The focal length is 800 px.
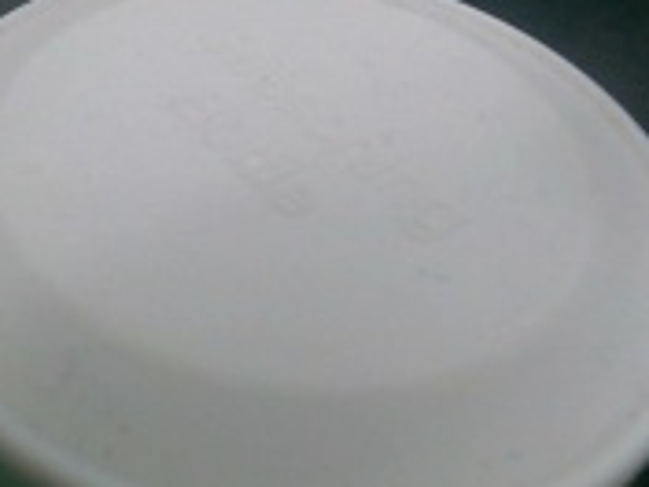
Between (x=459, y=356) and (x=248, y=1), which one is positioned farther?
(x=248, y=1)

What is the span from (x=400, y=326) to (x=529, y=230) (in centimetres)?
1.8

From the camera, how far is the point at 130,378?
6.1 cm

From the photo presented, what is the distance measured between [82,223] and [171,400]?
0.76 inches

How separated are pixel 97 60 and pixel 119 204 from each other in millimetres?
21

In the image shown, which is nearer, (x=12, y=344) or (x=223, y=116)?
(x=12, y=344)

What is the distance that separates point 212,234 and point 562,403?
0.104 ft

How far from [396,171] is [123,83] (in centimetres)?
3.0

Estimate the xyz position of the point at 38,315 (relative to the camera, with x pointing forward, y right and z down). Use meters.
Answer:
(0.063, -0.023, 0.006)

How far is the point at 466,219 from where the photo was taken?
0.079 metres

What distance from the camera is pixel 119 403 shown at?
0.060m

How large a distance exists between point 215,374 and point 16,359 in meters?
0.016

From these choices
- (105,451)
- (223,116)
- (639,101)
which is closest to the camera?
(105,451)

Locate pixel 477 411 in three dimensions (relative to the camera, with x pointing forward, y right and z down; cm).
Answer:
(6.6, 1.1, 1.3)

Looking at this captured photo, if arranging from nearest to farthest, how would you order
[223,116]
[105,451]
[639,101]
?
[105,451], [223,116], [639,101]

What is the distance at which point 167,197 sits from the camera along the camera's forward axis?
0.074 meters

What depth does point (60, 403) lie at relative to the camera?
59 mm

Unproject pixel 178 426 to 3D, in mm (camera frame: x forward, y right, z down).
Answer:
(60, -11, 14)

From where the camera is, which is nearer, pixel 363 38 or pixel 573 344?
pixel 573 344

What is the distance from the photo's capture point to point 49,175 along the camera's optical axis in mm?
73

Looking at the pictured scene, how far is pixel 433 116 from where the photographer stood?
3.47 inches

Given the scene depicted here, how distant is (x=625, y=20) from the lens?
13.93 inches

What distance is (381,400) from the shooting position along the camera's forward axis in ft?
0.213
